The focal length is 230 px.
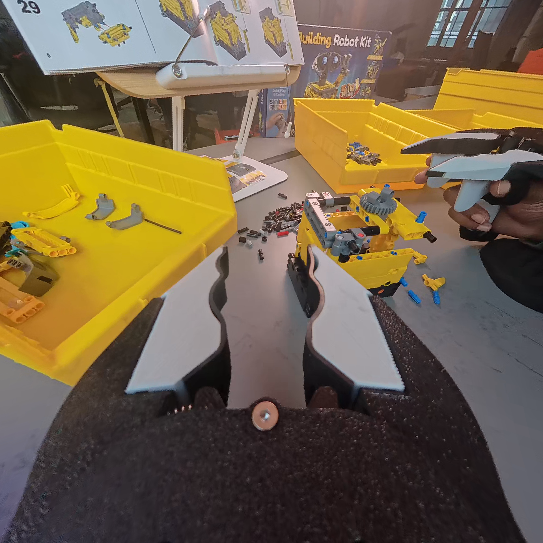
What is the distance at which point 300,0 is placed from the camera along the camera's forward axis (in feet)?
1.706

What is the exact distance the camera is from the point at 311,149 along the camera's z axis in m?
0.486

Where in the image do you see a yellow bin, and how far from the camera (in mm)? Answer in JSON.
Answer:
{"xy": [164, 188], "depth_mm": 283}

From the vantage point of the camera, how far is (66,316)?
212 mm

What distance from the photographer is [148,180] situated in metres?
0.286

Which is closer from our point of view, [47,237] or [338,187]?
[47,237]

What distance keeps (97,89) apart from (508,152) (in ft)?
7.695

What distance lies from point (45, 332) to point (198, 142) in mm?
2650

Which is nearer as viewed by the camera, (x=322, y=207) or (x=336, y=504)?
(x=336, y=504)

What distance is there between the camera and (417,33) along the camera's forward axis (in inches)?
57.69

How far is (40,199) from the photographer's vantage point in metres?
0.317

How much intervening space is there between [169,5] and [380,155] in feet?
1.607

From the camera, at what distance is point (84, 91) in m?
1.617

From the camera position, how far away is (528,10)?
3.283 meters

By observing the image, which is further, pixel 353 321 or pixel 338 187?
pixel 338 187

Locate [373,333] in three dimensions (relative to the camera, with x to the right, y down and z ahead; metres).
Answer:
(0.035, 0.021, 0.078)

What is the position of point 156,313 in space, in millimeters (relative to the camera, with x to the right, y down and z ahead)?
(-43, 16, 85)

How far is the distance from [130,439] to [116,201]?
373 millimetres
